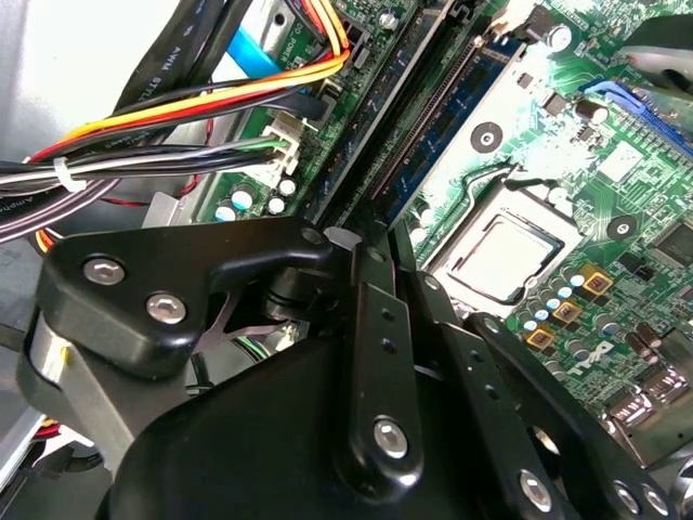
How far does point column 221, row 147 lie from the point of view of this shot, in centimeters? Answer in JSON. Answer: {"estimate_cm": 12.1}
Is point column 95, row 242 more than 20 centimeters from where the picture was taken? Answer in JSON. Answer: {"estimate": false}
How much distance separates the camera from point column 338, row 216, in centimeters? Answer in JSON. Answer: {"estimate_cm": 17.1}
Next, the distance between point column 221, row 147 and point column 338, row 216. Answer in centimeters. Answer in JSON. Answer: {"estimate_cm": 6.1}
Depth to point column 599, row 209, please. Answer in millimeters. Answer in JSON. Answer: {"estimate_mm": 176}
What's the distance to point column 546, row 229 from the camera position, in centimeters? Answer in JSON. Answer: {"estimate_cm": 17.6}
